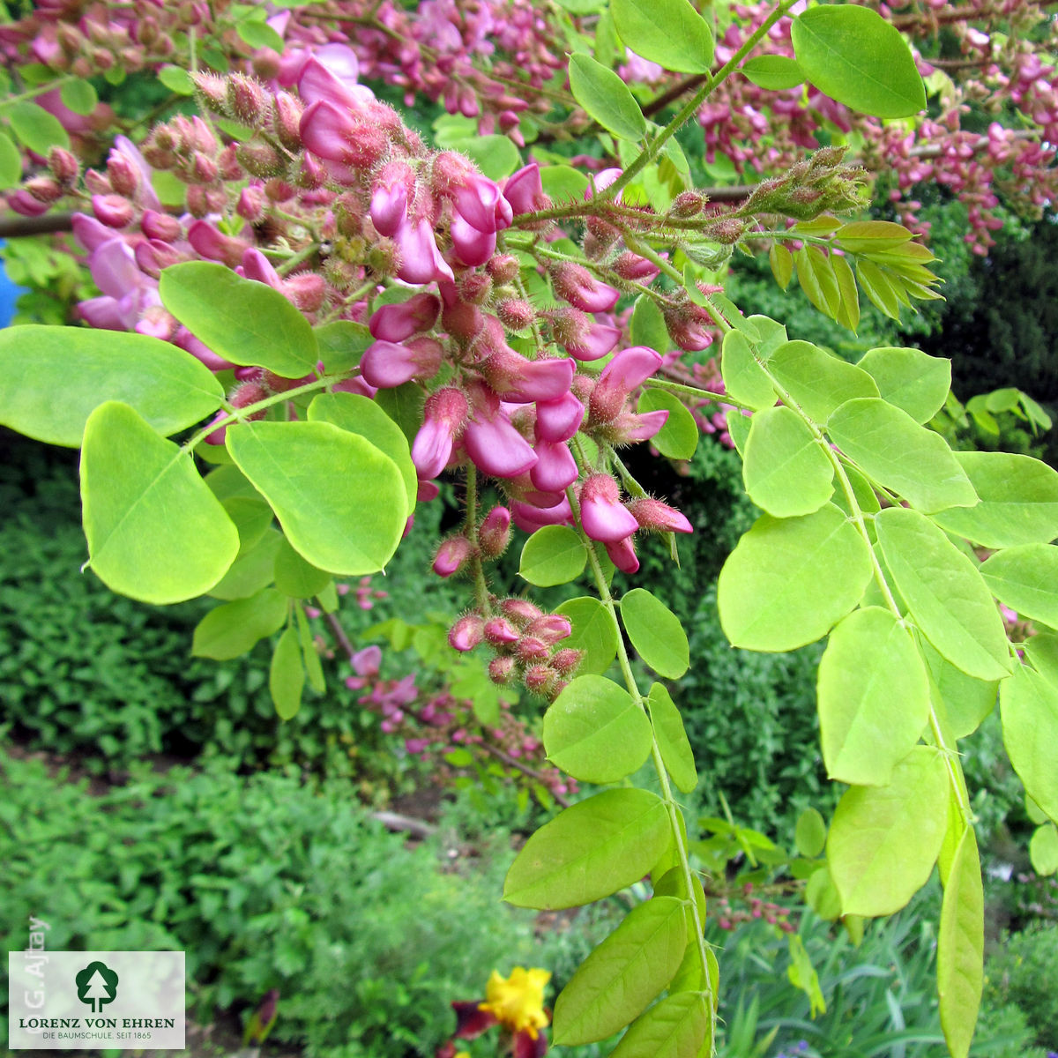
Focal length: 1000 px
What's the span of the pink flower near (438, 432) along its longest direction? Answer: About 20 mm.
